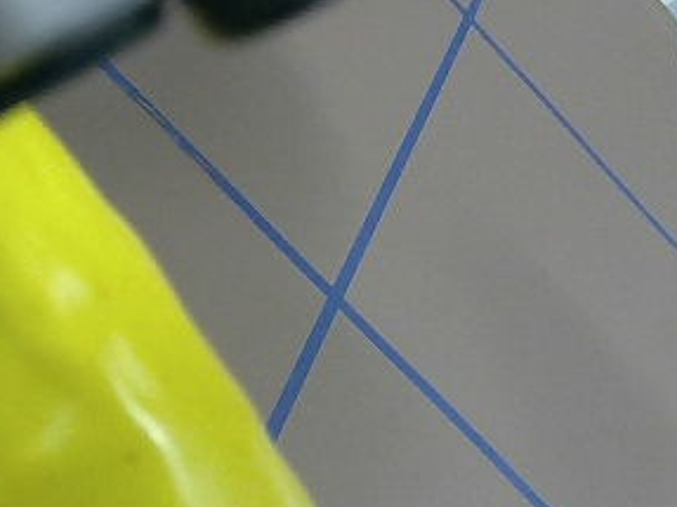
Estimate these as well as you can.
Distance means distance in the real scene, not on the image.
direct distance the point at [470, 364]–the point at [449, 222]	0.12 meters
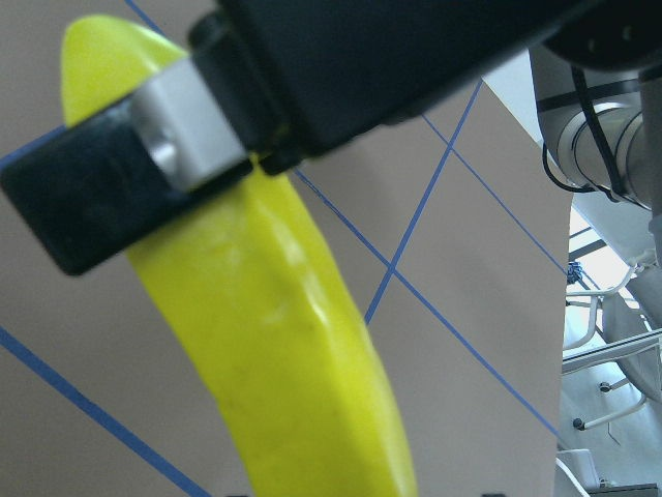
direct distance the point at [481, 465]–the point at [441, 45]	0.70 meters
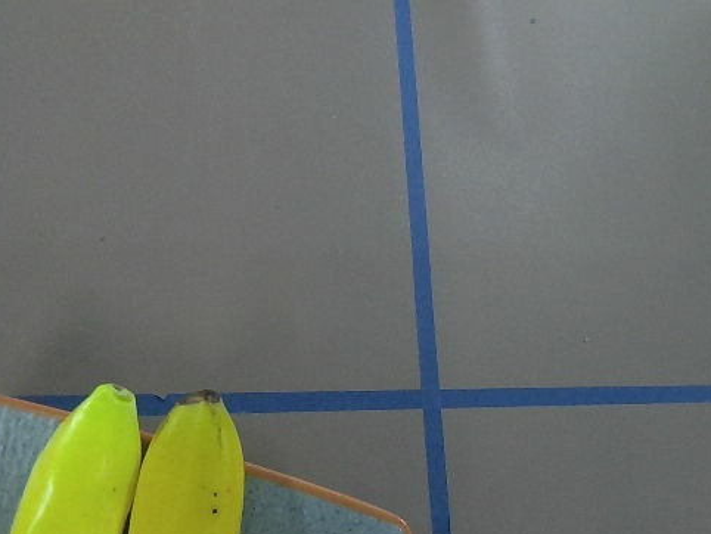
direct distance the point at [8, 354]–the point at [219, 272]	0.10 meters
